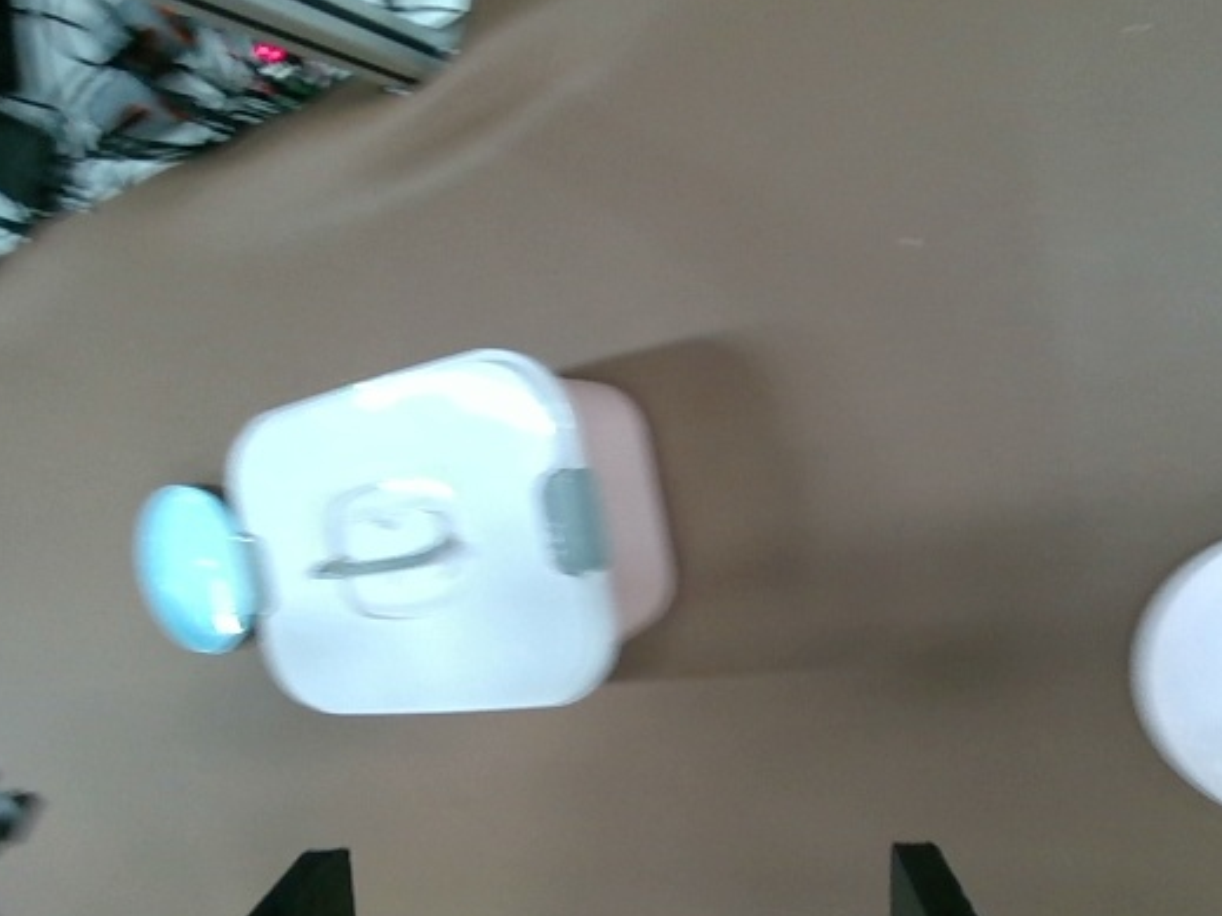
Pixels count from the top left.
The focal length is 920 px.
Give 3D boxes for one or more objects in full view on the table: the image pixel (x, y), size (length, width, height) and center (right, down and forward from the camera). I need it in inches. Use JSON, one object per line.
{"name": "white plastic container", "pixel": [479, 530], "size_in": [13.0, 9.3, 6.3], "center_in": [-4.2, 2.3, 28.2]}

